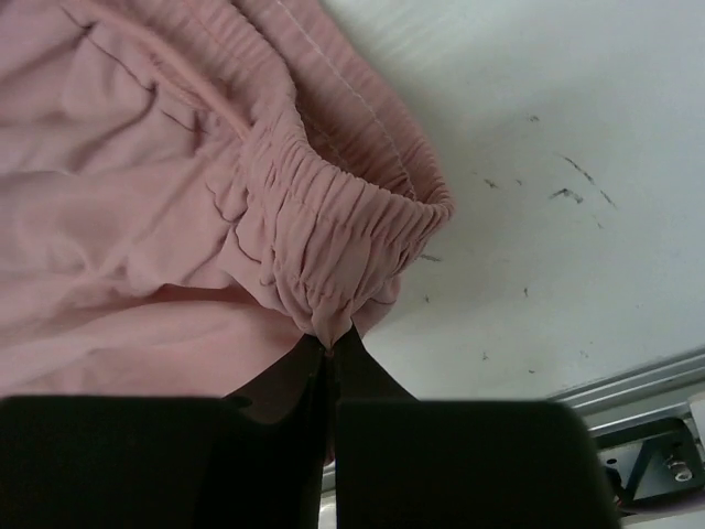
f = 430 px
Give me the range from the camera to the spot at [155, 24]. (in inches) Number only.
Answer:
6.4
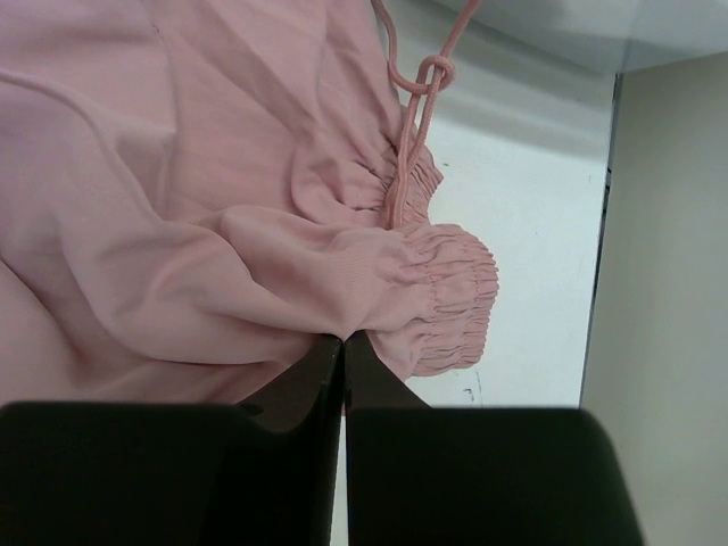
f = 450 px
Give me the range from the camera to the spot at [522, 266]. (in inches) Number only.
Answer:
14.4
